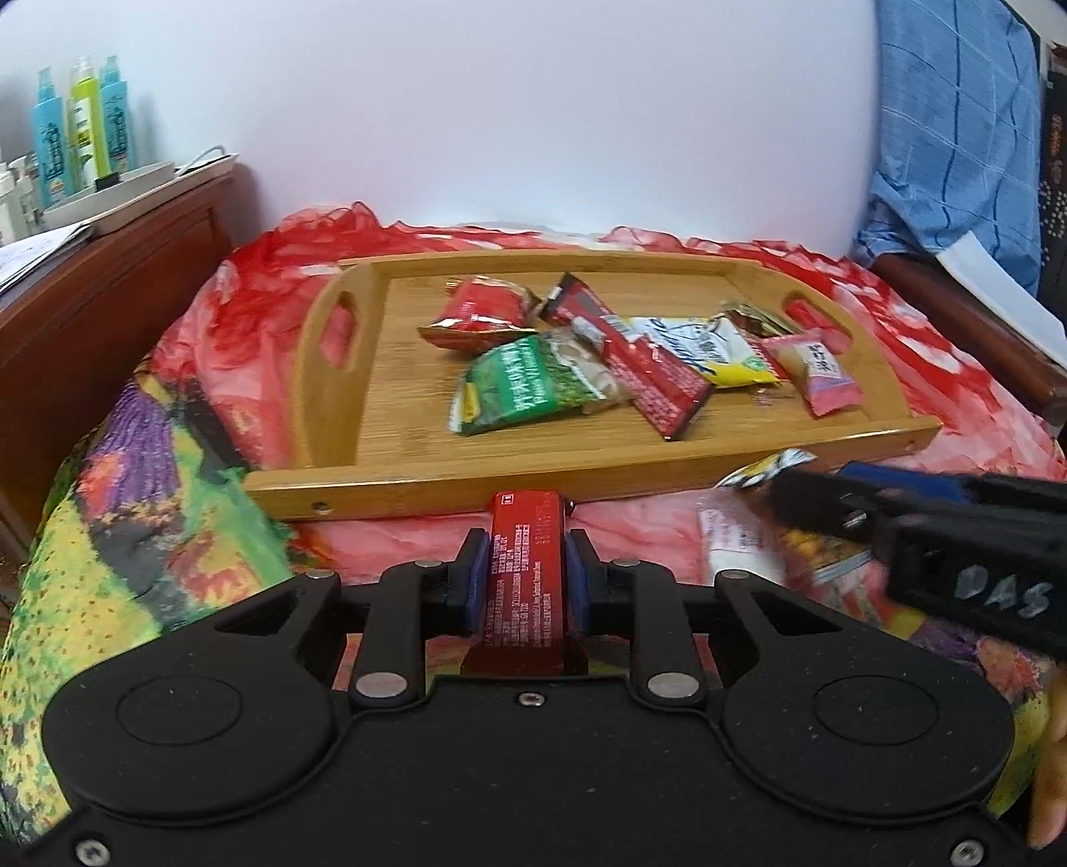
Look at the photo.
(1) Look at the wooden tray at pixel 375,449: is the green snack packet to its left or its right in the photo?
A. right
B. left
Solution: A.
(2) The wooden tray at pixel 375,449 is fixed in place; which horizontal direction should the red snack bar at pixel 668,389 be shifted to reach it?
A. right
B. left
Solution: B.
